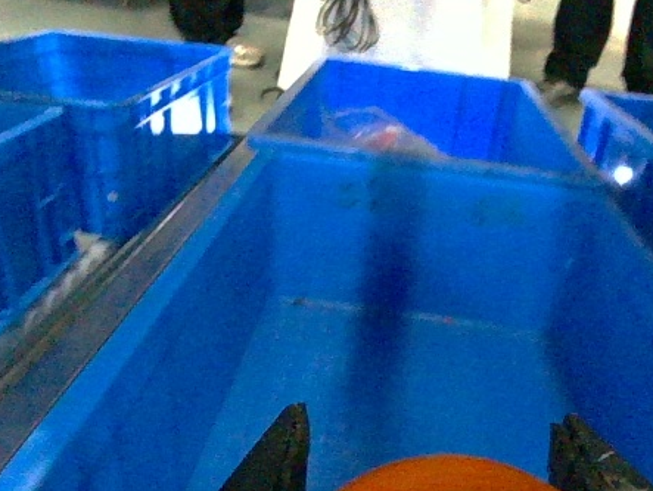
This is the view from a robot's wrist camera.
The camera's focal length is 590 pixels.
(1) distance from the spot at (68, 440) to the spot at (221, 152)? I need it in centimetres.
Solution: The distance is about 82.8 cm.
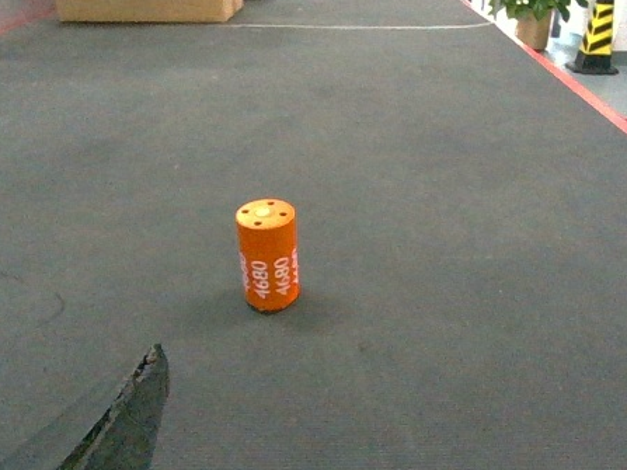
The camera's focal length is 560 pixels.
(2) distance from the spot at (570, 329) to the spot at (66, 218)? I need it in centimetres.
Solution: The distance is about 49.0 cm.
